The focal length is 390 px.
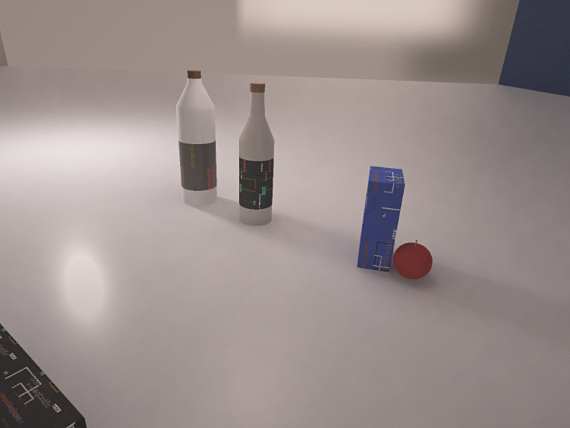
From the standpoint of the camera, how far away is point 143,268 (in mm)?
691

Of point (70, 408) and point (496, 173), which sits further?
point (496, 173)

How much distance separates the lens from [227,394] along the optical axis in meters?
0.454

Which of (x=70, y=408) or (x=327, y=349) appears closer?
(x=70, y=408)

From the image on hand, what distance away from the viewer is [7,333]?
0.429m

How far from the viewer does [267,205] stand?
0.862 meters

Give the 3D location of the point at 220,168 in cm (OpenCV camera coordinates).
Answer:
(-20.6, -14.4, 124.0)

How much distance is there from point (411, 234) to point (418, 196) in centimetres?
26.3

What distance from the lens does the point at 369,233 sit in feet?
2.278

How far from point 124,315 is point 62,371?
0.112m

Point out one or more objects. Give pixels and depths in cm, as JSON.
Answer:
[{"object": "bottle", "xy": [256, 163], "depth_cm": 81.1}, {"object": "box", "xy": [381, 217], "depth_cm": 67.8}]

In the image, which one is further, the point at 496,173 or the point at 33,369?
the point at 496,173

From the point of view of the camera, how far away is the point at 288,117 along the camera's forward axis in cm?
215.7

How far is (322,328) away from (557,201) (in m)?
0.923

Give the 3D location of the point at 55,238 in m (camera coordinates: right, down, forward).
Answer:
(-0.460, 0.048, 0.777)

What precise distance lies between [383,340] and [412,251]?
18.7 centimetres

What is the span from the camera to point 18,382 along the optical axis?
1.213 feet

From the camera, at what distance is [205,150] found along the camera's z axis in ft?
2.984
